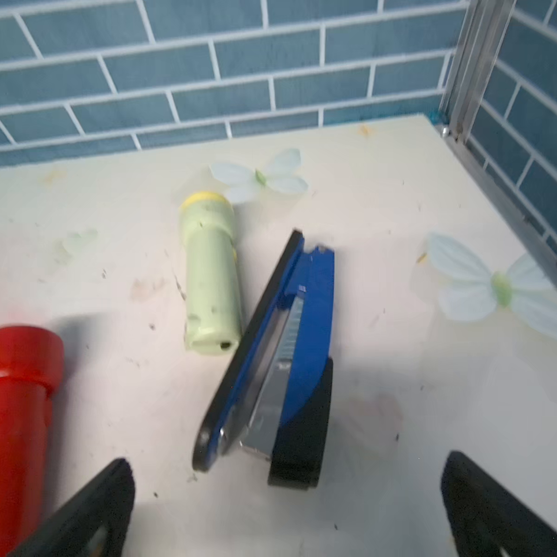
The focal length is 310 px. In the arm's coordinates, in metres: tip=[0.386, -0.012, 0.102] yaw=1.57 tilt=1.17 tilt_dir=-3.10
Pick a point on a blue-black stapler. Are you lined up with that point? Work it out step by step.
Blue-black stapler: pixel (277, 361)
Where the gripper would land if it went straight down: (294, 512)
Offset right in the image ≈ -0.006 m
Offset up in the image ≈ 0.062 m
Image right, in the arm's axes = (cos(yaw), sin(yaw)) = (cos(1.57), sin(1.57)) = (0.001, 1.000)
Image up, in the arm's axes = (-sin(yaw), cos(yaw)) = (-1.000, 0.001)
Move = offset right * image right + offset up * image up = -0.006 * (0.001, 1.000) + 0.062 * (-1.000, 0.001) = (-0.062, -0.006) m
New position = tip + move = (0.386, -0.012) + (-0.062, -0.006) = (0.324, -0.018) m
Distance to move = sqrt((-0.062)^2 + (-0.006)^2) = 0.062 m
Lined up (within 0.02 m)? 0.062 >= 0.02, so no
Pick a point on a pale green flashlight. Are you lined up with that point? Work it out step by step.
Pale green flashlight: pixel (212, 275)
Where the gripper would land if it went straight down: (294, 512)
Offset right in the image ≈ -0.051 m
Offset up in the image ≈ 0.121 m
Image right, in the arm's axes = (cos(yaw), sin(yaw)) = (cos(1.57), sin(1.57)) = (0.001, 1.000)
Image up, in the arm's axes = (-sin(yaw), cos(yaw)) = (-1.000, 0.001)
Move = offset right * image right + offset up * image up = -0.051 * (0.001, 1.000) + 0.121 * (-1.000, 0.001) = (-0.121, -0.051) m
New position = tip + move = (0.386, -0.012) + (-0.121, -0.051) = (0.265, -0.063) m
Distance to move = sqrt((-0.121)^2 + (-0.051)^2) = 0.131 m
Lined up (within 0.02 m)? 0.131 >= 0.02, so no
